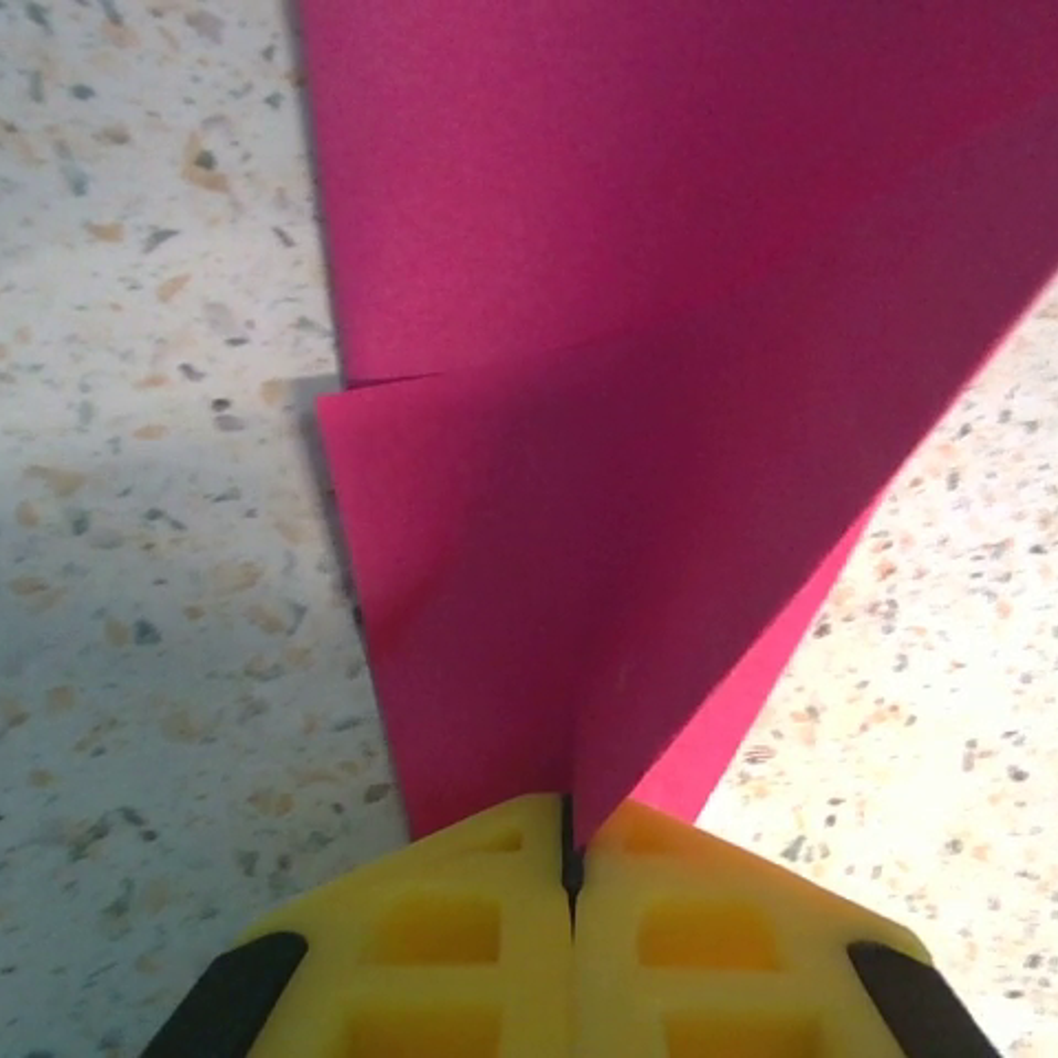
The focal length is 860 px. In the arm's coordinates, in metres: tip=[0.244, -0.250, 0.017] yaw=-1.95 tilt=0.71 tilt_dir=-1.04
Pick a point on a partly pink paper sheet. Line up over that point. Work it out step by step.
Partly pink paper sheet: pixel (679, 258)
Where the gripper would land: (544, 824)
Error right in the picture ~ 0.014 m
Error up in the picture ~ 0.068 m
Picture right, in the arm's axes = (cos(yaw), sin(yaw)) = (cos(-1.95), sin(-1.95)) = (-0.370, -0.929)
Picture up, in the arm's axes = (-sin(yaw), cos(yaw)) = (0.929, -0.370)
Move = error right * picture right + error up * picture up = 0.014 * (-0.370, -0.929) + 0.068 * (0.929, -0.370) = (0.058, -0.038) m
New position = tip + move = (0.244, -0.250) + (0.058, -0.038) = (0.302, -0.288) m
Length of the move = sqrt(0.058**2 + (-0.038)**2) = 0.069 m
Already lined up (within 0.02 m)? 0.069 >= 0.02, so no
